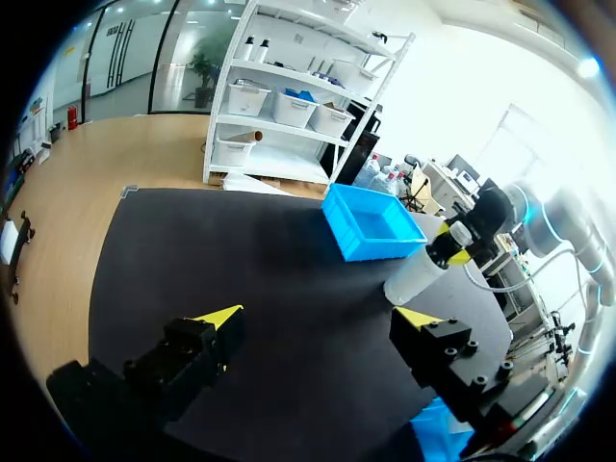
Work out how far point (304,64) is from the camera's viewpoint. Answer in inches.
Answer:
Roughly 45.2 inches from the viewpoint.
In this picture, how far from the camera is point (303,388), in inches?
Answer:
It's 8.4 inches away.
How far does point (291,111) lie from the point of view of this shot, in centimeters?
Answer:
Roughly 117.7 centimeters.
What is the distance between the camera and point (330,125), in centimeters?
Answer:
Roughly 135.4 centimeters from the viewpoint.
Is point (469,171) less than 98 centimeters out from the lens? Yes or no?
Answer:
no
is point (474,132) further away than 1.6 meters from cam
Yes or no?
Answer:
yes
